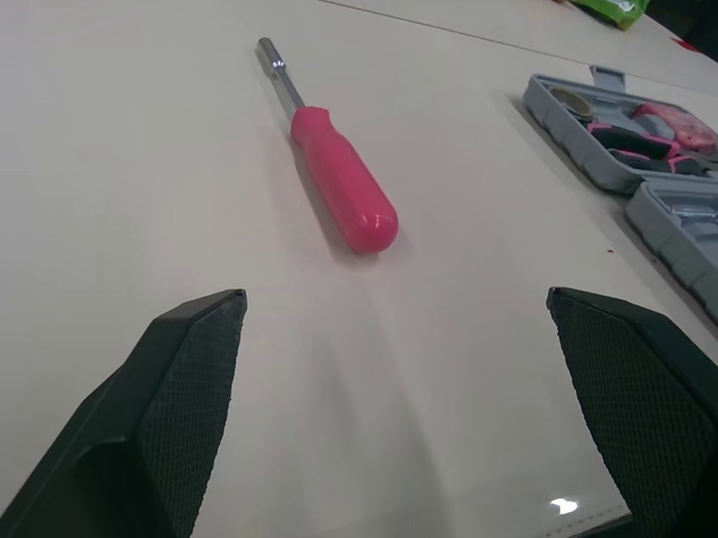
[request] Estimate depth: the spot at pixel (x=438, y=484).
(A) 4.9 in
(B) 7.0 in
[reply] A
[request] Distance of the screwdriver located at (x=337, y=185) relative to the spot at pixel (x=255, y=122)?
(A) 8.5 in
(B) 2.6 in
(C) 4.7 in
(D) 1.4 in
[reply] B
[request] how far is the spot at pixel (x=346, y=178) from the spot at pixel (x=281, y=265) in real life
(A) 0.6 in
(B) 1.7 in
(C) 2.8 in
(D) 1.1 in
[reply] B
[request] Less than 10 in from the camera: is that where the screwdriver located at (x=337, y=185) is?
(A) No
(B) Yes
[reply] B
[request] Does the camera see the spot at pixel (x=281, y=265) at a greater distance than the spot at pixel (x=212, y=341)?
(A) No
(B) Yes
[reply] B
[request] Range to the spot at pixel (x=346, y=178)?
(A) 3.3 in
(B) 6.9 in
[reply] B
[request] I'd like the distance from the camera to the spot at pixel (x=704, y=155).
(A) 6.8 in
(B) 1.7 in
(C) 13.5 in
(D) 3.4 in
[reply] C
